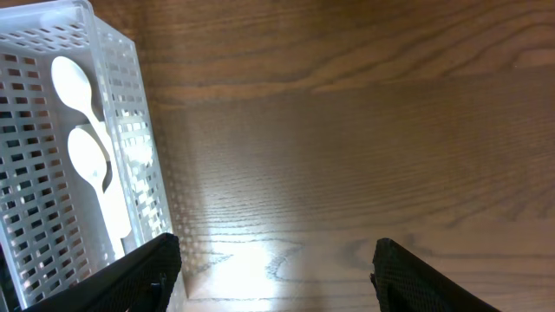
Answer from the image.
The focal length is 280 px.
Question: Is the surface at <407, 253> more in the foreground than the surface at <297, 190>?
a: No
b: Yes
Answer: b

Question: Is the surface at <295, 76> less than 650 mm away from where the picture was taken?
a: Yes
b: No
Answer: a

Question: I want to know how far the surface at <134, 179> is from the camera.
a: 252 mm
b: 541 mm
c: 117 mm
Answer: a

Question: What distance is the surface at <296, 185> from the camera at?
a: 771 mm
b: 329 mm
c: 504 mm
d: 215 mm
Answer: b

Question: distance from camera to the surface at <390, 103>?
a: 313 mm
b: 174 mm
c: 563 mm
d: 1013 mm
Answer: a

